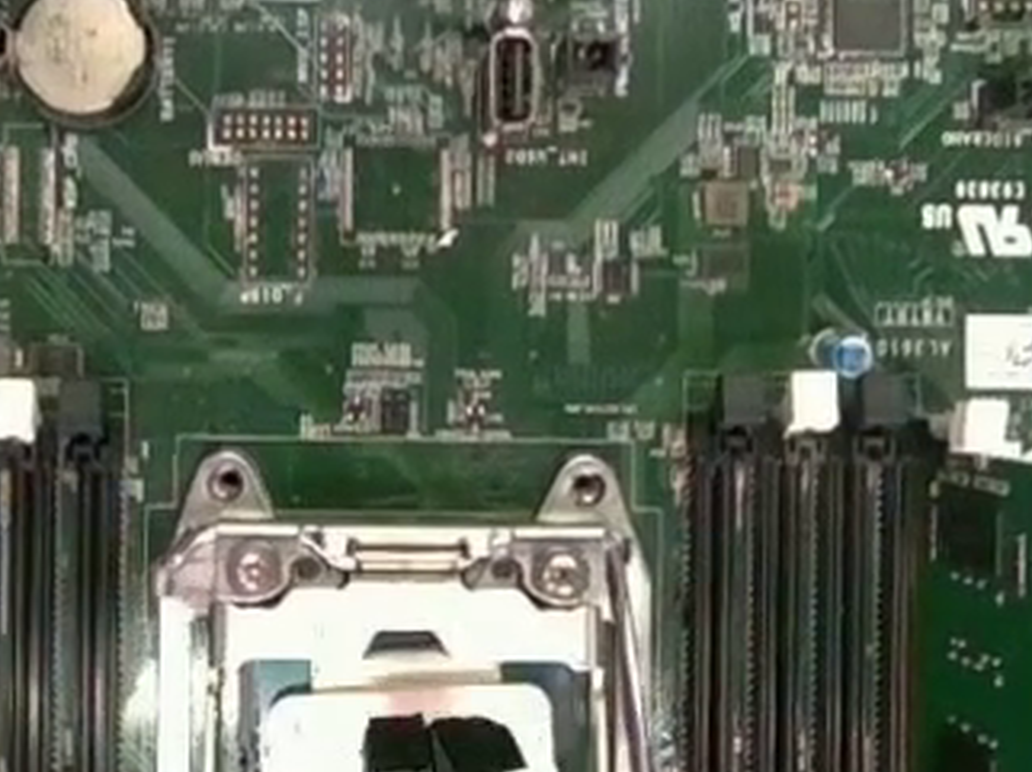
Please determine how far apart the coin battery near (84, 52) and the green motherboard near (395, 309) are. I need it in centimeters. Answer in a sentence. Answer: The direct distance between the coin battery and the green motherboard works out to 6.1 cm.
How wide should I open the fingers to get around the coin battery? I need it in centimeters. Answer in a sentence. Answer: To fit around the coin battery, the fingers should spread 2.0 cm.
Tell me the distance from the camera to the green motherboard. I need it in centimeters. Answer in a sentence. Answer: The green motherboard appears at a camera distance of 19.9 cm.
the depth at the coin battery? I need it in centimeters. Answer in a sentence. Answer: Relative to the camera, the coin battery sits at a depth of 19.3 cm.
